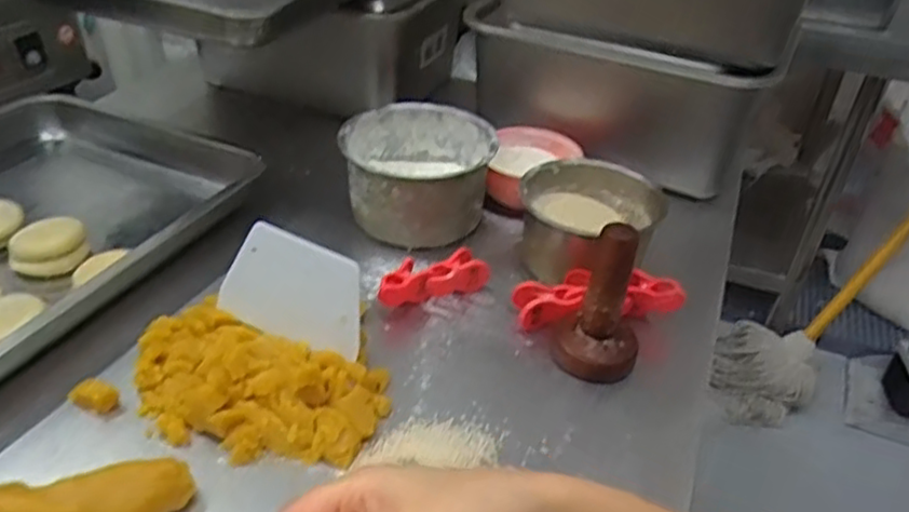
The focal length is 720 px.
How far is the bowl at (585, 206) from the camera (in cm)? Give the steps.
Opposite edges: (521, 202), (668, 202)
Actual span ~ 13.7 cm
Apparent span = 668 - 521 = 147 px
Distance from the camera = focal length * actual span / apparent span = 720 * 13.7 / 147 = 67.1 cm
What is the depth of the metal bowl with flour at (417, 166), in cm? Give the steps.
Opposite edges: (337, 145), (498, 145)
Actual span ~ 16.0 cm
Apparent span = 498 - 337 = 161 px
Distance from the camera = focal length * actual span / apparent span = 720 * 16.0 / 161 = 71.6 cm
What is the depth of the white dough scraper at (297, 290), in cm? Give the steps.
Opposite edges: (221, 283), (360, 343)
Actual span ~ 11.8 cm
Apparent span = sqrt((360 - 221)**2 + (343 - 283)**2) = 151 px
Distance from the camera = focal length * actual span / apparent span = 720 * 11.8 / 151 = 56.3 cm
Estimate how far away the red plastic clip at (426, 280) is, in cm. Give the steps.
Opposite edges: (378, 288), (489, 267)
Actual span ~ 10.0 cm
Apparent span = sqrt((489 - 378)**2 + (288 - 267)**2) = 113 px
Distance from the camera = focal length * actual span / apparent span = 720 * 10.0 / 113 = 63.7 cm
